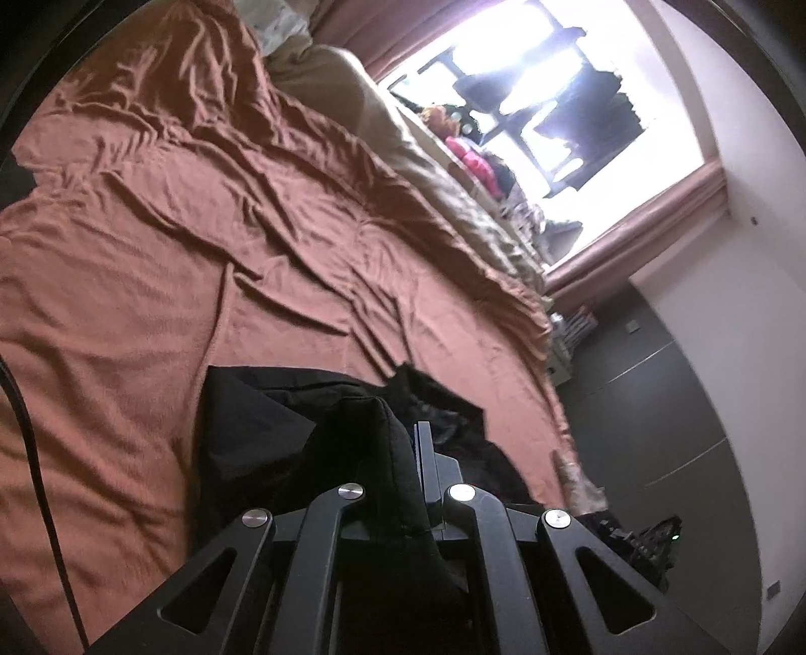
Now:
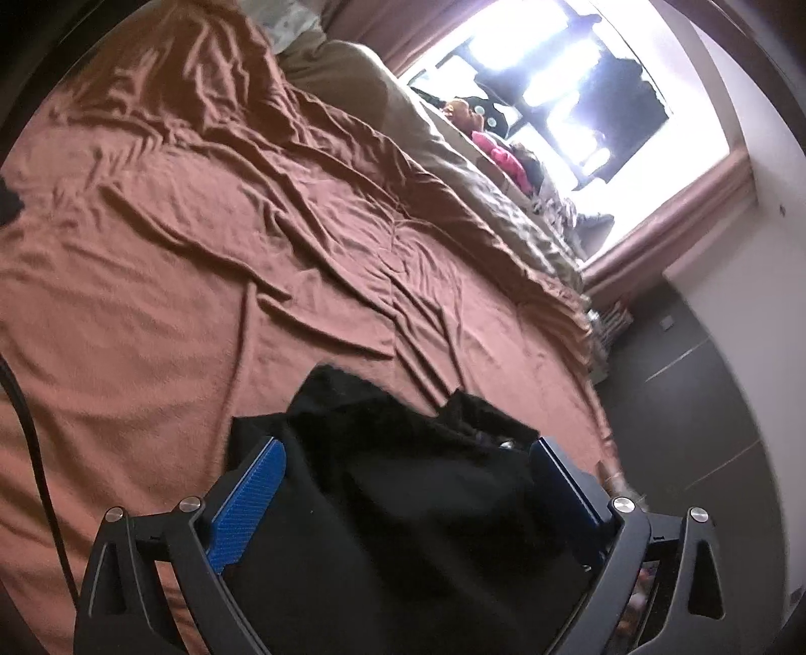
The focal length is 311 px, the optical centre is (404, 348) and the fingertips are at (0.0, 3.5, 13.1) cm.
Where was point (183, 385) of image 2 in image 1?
[170, 339]
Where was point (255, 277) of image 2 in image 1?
[233, 259]
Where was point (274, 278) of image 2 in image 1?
[249, 261]
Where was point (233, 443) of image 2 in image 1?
[209, 385]
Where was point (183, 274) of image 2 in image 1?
[173, 252]
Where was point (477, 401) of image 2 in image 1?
[423, 376]
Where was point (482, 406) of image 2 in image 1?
[429, 382]
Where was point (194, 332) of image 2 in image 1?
[182, 299]
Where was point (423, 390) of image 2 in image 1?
[373, 363]
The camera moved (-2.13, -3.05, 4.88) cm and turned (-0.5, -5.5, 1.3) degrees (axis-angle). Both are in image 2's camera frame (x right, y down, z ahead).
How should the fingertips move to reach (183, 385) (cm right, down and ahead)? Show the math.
Match in image 1: (170, 339)
Lens distortion: too large to triangulate
Estimated depth ~ 17.0 cm
Right of the camera ~ -14.9 cm
Down from the camera ~ 2.4 cm
Offset = (right, down, depth) - fingertips = (-14.9, 2.4, 17.0) - (0.0, 3.5, 13.1) = (-14.9, -1.1, 3.9) cm
Between the fingers? no
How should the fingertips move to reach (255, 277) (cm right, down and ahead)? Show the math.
Match in image 1: (233, 259)
Lens distortion: too large to triangulate
Estimated depth ~ 26.5 cm
Right of the camera ~ -14.1 cm
Down from the camera ~ -6.8 cm
Offset = (right, down, depth) - fingertips = (-14.1, -6.8, 26.5) - (0.0, 3.5, 13.1) = (-14.1, -10.3, 13.4) cm
Between the fingers? no
